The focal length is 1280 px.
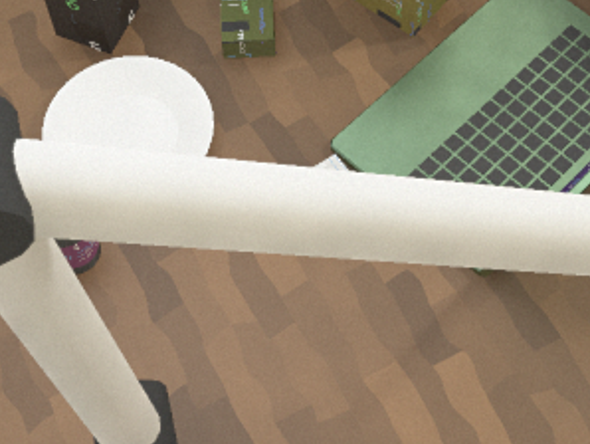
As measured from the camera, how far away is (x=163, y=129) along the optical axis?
1.33 meters

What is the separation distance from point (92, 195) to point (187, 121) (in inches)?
28.24

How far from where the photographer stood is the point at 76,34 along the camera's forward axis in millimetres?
1377

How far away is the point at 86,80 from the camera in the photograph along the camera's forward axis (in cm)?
135.0

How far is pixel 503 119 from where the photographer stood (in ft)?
4.32

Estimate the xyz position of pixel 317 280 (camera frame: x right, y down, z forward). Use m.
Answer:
(0.022, 0.057, 1.256)

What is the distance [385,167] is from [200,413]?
30.8cm

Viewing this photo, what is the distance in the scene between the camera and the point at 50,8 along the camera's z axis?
135.1cm

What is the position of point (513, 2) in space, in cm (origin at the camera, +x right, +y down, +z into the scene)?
(23.9, -23.9, 138.4)

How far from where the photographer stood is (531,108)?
1.32 m

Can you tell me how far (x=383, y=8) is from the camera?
1379mm

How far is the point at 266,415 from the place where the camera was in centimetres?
119.7
